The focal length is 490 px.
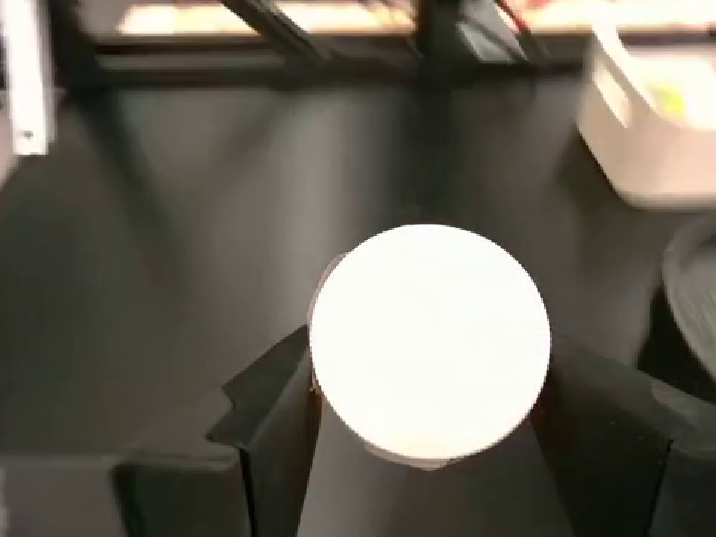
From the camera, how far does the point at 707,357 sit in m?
0.186

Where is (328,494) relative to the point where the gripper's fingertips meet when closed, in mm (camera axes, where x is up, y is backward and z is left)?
(-92, -129, 30)

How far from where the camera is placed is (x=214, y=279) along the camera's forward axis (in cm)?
32.9

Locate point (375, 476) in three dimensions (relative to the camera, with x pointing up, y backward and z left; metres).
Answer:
(-0.103, -0.242, -0.009)

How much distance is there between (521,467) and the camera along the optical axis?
24.1cm

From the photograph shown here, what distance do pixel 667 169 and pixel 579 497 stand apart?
353 mm

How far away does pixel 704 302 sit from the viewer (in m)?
0.204

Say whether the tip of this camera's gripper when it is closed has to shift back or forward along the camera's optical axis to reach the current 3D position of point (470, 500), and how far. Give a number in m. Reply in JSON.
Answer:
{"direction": "forward", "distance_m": 0.124}

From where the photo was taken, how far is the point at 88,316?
1.025 feet

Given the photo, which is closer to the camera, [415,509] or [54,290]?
[415,509]

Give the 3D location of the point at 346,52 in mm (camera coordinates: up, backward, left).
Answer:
(219, -494, 11)

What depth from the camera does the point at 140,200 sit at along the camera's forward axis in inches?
15.09

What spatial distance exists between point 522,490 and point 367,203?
22.2cm

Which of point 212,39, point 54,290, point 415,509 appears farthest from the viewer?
point 212,39

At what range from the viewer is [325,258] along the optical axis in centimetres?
33.7

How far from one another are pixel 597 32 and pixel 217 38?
1.229 ft

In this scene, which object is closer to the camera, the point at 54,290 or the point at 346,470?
the point at 346,470

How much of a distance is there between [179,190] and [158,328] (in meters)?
0.131

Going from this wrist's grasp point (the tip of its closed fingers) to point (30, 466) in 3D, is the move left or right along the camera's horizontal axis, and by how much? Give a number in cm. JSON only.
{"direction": "left", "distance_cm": 4.0}

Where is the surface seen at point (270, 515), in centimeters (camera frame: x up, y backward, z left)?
(-3.6, -7.1, 1.2)

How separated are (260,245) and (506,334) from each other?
279 mm

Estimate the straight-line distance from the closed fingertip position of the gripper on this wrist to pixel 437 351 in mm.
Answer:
21

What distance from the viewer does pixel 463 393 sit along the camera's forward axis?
0.085 m

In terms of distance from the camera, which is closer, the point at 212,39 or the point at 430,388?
the point at 430,388

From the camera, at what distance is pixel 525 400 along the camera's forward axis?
3.30 inches

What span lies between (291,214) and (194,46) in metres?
0.269

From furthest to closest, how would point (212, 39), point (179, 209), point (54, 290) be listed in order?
point (212, 39)
point (179, 209)
point (54, 290)
